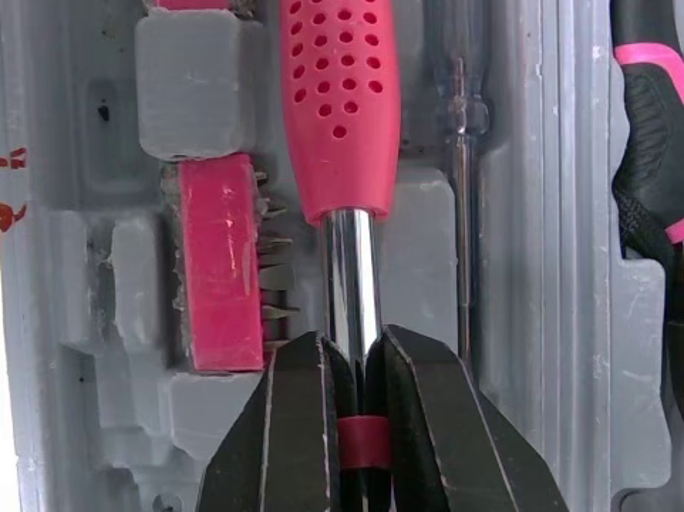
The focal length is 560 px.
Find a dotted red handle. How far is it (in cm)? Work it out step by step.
Position in the image: (340, 57)
Endpoints: (284, 98), (399, 95)
Span in pixels = sqrt((399 - 284)^2 + (98 - 95)^2) = 115 px
Actual span ≈ 2.1 cm
Depth = focal length * actual span / span in pixels = 560 * 2.1 / 115 = 10.2 cm
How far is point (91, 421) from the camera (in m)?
0.134
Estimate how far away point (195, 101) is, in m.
0.118
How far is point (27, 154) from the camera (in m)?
0.119
